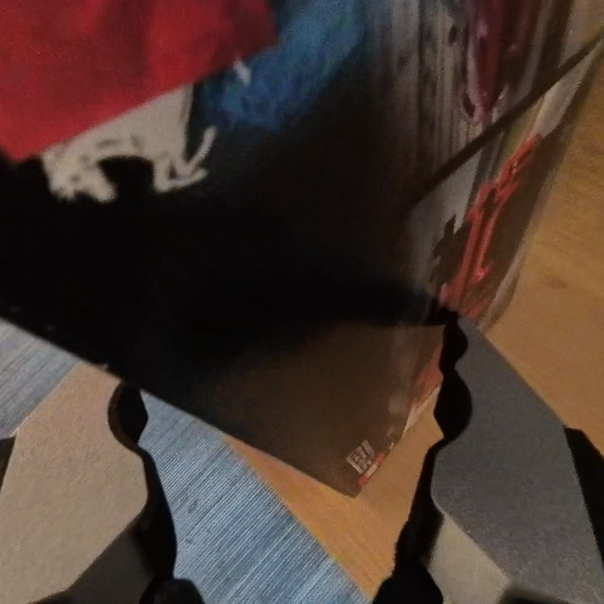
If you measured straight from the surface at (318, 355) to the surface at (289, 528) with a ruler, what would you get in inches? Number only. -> 33.7
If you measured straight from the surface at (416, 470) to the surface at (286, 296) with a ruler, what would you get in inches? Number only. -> 7.3
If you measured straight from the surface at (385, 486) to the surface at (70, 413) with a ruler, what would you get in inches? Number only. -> 7.2
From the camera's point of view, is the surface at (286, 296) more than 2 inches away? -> Yes
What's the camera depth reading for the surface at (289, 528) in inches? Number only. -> 32.4
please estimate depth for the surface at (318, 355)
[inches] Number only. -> 3.8
